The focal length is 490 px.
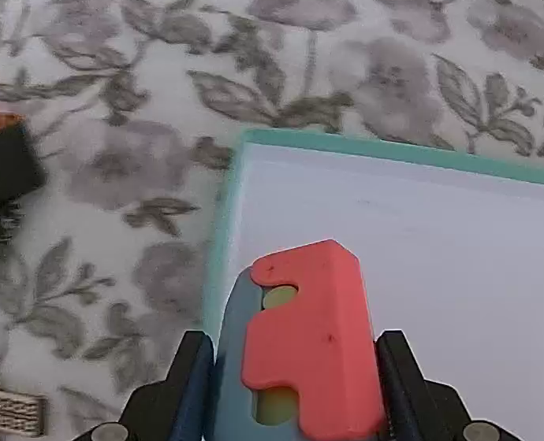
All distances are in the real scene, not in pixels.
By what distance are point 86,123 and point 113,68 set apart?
41 millimetres

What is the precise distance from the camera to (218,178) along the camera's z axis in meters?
0.257

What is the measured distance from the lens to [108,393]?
0.712 feet

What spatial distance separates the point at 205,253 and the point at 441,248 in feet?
0.403

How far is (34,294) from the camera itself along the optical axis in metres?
0.232

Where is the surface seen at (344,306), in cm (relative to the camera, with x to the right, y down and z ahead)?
(1.6, 1.9, 10.6)

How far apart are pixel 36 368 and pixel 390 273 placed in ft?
0.616

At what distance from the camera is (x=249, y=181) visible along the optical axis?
0.831 ft

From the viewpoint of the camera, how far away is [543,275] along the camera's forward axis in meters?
0.240

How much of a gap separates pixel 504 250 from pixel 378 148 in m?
0.092

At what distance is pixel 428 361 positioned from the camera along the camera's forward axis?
0.735ft

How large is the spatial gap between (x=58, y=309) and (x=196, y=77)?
0.155m

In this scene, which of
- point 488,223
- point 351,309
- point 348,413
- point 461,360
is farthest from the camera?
point 488,223

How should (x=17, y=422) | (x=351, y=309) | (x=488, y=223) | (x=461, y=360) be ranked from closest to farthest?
1. (x=351, y=309)
2. (x=17, y=422)
3. (x=461, y=360)
4. (x=488, y=223)

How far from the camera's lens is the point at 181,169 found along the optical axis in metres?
0.259

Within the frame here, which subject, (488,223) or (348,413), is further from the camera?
(488,223)

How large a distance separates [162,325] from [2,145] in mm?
126

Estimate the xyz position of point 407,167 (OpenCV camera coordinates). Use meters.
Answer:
(0.071, -0.028, 0.247)

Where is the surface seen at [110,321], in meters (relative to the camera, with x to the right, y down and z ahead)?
(-0.081, 0.050, 0.229)

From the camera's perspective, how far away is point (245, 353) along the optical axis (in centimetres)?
10.2

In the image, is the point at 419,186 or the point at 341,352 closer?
the point at 341,352

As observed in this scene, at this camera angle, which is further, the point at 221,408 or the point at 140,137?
the point at 140,137

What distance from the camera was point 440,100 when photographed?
0.918 ft
